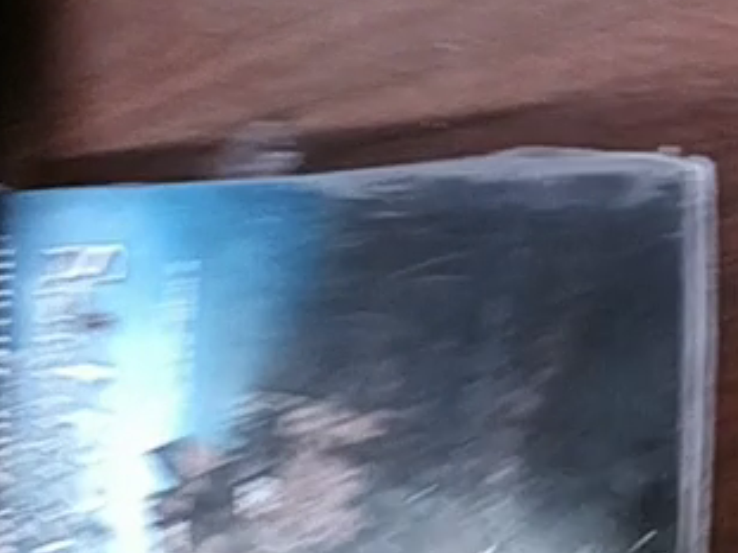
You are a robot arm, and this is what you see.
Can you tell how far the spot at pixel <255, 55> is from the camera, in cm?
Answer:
Around 19.6 cm.
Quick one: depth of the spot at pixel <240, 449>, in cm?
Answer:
I'd estimate 16.2 cm.
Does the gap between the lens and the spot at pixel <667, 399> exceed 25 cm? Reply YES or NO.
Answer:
NO
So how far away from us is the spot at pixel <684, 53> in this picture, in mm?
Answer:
It's 132 mm away.
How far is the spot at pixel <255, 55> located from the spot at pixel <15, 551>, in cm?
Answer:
I get 15.9 cm.
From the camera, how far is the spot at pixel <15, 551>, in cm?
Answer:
About 21.8 cm.
